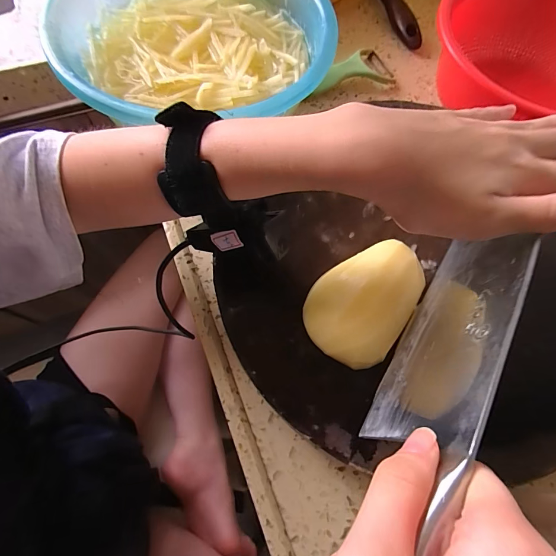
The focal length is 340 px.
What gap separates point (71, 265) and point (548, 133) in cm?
32.7

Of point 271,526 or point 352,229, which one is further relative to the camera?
point 352,229

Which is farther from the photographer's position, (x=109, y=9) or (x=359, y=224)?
(x=109, y=9)

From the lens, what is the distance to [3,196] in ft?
0.659

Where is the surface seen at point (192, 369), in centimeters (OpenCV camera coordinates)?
(-14.4, 15.5, 58.1)

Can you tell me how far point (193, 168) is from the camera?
0.181 meters

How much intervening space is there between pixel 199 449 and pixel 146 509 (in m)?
0.111

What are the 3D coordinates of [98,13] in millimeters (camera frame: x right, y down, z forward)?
(-178, -262, 339)

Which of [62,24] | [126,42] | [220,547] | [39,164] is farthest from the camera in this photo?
[220,547]

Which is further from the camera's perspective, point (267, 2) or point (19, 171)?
point (267, 2)

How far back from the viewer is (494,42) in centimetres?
40.9

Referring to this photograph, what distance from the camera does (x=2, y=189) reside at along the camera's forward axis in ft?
0.658

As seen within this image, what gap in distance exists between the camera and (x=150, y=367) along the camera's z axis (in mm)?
540

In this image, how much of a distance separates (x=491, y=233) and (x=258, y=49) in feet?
0.972

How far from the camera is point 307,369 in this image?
0.243m

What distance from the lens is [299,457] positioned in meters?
0.261

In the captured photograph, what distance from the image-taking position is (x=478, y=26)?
0.397m

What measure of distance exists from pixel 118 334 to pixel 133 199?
379 mm

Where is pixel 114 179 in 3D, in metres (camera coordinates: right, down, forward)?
(-0.097, -0.058, 0.203)

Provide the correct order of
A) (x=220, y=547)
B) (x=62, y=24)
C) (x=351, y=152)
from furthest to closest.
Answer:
(x=220, y=547) → (x=62, y=24) → (x=351, y=152)

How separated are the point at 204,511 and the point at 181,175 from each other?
529mm

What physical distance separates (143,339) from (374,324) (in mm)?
423

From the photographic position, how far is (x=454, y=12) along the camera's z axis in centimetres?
37.8
